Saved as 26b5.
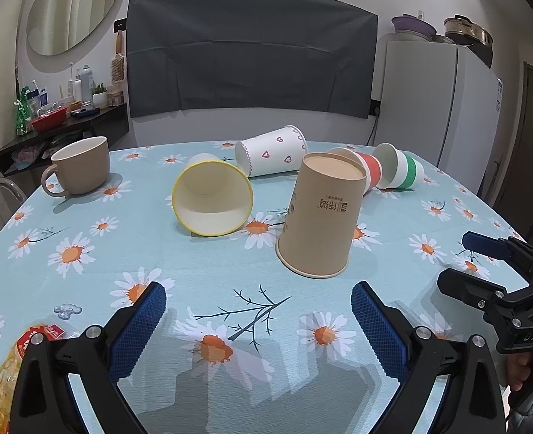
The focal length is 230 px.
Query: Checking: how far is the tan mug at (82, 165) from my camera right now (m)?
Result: ~0.24 m
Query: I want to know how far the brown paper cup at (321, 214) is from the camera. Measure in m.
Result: ~0.16 m
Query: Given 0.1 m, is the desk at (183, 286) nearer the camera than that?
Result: no
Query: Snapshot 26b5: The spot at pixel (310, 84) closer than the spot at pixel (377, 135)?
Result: yes
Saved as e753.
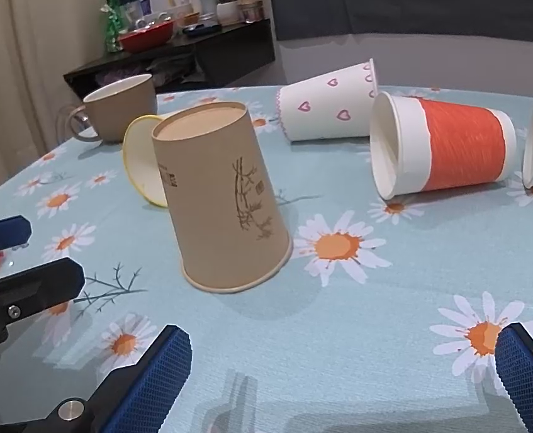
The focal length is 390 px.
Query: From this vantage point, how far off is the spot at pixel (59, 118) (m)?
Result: ~1.16 m
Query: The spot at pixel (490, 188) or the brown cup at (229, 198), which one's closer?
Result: the brown cup at (229, 198)
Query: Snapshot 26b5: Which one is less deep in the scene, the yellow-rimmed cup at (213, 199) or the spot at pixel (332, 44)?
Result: the yellow-rimmed cup at (213, 199)
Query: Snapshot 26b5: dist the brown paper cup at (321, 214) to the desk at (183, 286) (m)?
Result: ~0.12 m
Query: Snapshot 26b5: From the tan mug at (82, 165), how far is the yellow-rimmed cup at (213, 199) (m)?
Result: ~0.20 m
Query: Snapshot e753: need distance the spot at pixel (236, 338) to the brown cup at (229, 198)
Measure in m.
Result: ~0.07 m
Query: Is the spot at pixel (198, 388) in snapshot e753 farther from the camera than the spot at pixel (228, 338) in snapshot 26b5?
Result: yes
